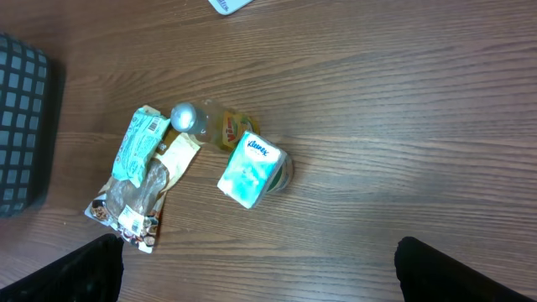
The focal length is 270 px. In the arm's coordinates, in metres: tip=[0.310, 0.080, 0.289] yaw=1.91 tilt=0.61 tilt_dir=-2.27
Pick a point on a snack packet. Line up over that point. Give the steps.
Snack packet: pixel (149, 124)
Where the gripper would land: (338, 193)
Offset right in the picture ≈ -0.306 m
Offset up in the picture ≈ 0.109 m
Picture right, in the arm's axes = (cos(yaw), sin(yaw)) = (cos(1.91), sin(1.91)) = (-0.333, 0.943)
Picture up, in the arm's axes = (-sin(yaw), cos(yaw)) = (-0.943, -0.333)
Move = offset right × picture right + offset up × picture up = -0.306 × (-0.333, 0.943) + 0.109 × (-0.943, -0.333) = (-0.001, -0.325) m
Goal = tip + move = (0.310, 0.080) + (-0.001, -0.325) = (0.309, -0.245) m
Distance to move = √((-0.001)² + (-0.325)²) = 0.325 m
Lined up already (within 0.02 m)? 0.325 ≥ 0.02, so no
